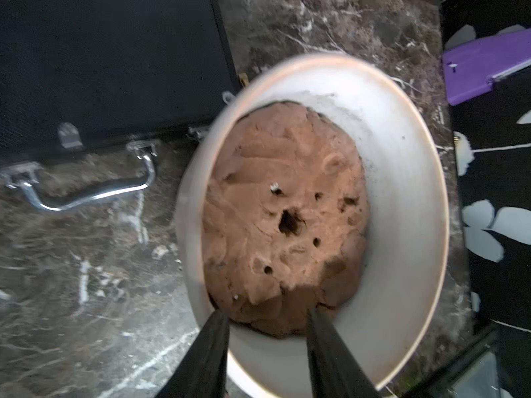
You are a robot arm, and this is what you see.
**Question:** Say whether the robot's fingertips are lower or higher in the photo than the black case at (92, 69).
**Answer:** In the photo, the robot's fingertips appear lower than the black case at (92, 69).

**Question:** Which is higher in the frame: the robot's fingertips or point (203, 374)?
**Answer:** The robot's fingertips are higher in the frame.

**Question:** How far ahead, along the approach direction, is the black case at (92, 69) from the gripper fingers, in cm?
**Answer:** It's 13.6 centimeters.

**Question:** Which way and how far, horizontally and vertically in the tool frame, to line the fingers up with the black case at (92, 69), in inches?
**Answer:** Shift 5.4 inches to the left and 3.6 inches up.

